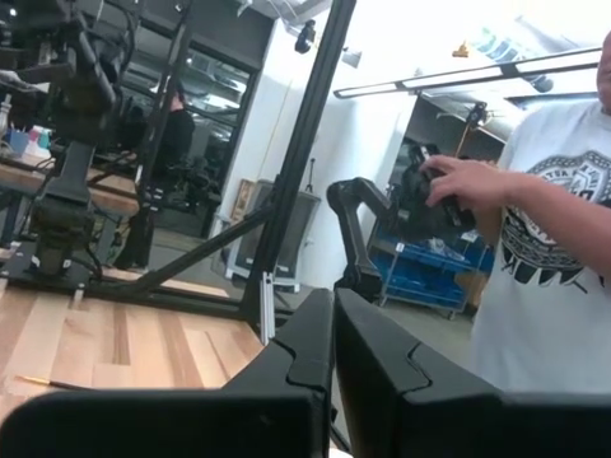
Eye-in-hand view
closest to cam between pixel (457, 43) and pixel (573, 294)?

pixel (573, 294)

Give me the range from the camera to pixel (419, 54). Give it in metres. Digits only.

3.72

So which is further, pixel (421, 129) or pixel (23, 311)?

pixel (421, 129)

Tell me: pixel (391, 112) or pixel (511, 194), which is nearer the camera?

pixel (511, 194)

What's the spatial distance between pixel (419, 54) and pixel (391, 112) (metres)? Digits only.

0.59

